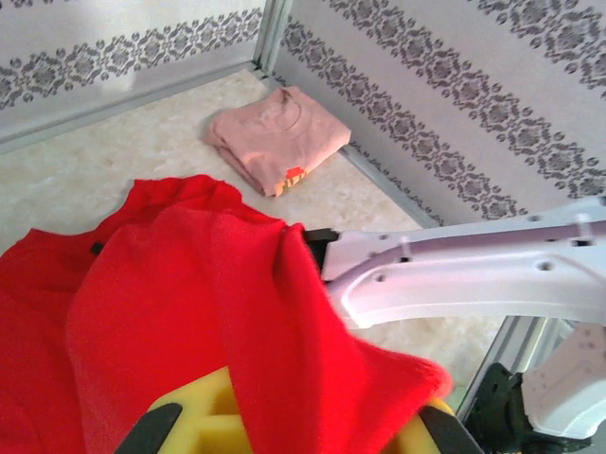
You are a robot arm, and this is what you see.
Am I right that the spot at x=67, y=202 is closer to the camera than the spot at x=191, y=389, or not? no
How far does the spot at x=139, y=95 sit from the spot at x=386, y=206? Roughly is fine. 50 centimeters
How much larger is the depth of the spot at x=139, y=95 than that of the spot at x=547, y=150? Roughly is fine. 9 centimeters
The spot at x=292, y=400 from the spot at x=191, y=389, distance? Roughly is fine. 2 centimeters
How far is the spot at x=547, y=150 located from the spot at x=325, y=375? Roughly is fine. 66 centimeters
